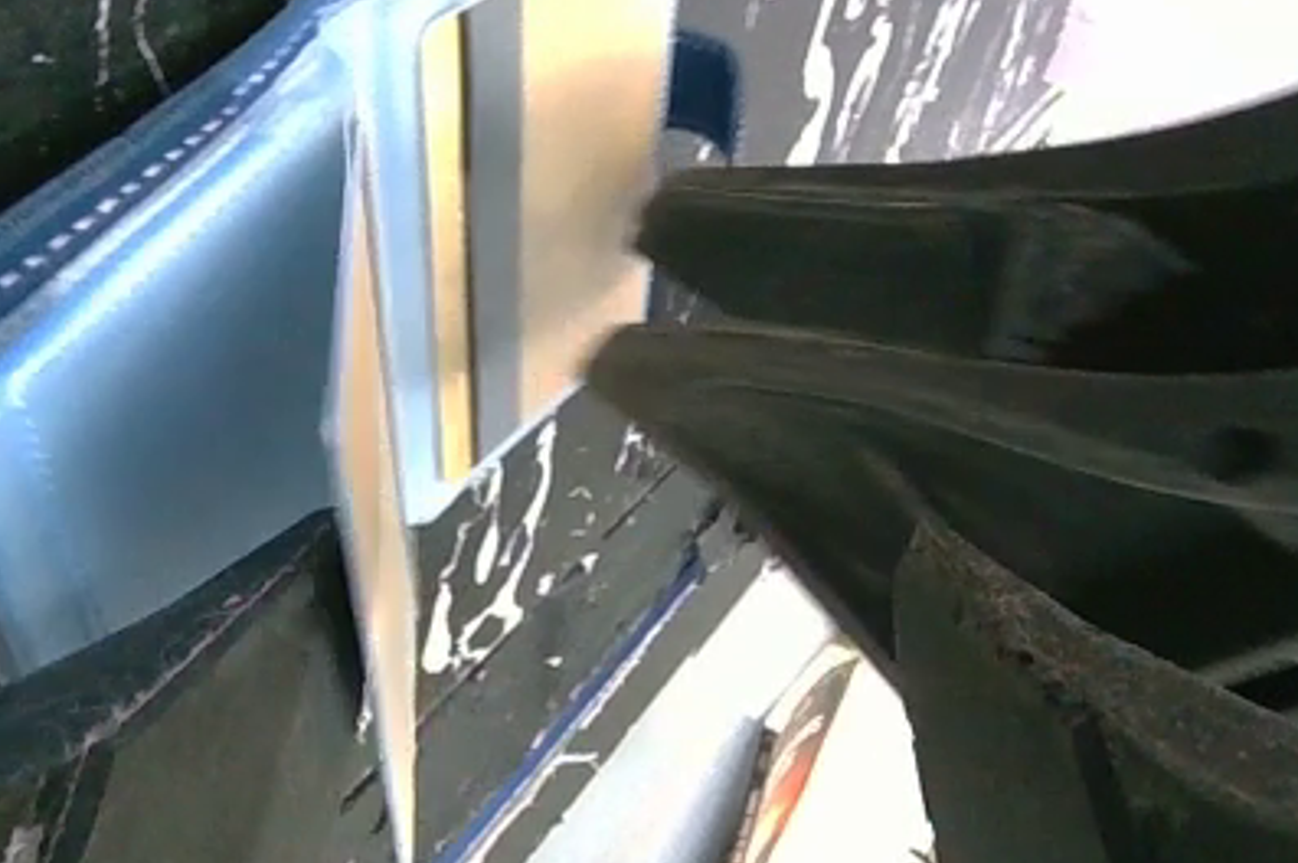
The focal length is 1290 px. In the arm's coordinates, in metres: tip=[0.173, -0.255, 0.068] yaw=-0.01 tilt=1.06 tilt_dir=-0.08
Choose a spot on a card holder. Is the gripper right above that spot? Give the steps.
Card holder: pixel (96, 397)
Going straight down, the gripper lands at: (262, 362)
Offset right in the picture ≈ -0.029 m
Offset up in the picture ≈ 0.040 m (as if seen from straight overhead; perspective puts the point's pixel below the landing spot)
Picture right, in the arm's axes = (cos(yaw), sin(yaw)) = (cos(-0.01), sin(-0.01)) = (1.000, -0.010)
Picture up, in the arm's axes = (-sin(yaw), cos(yaw)) = (0.010, 1.000)
Move = offset right × picture right + offset up × picture up = -0.029 × (1.000, -0.010) + 0.040 × (0.010, 1.000) = (-0.029, 0.040) m
Target = tip + move = (0.173, -0.255) + (-0.029, 0.040) = (0.144, -0.215) m
Length of the move = √((-0.029)² + 0.040²) = 0.049 m
Lined up (within 0.02 m)? 0.049 ≥ 0.02, so no
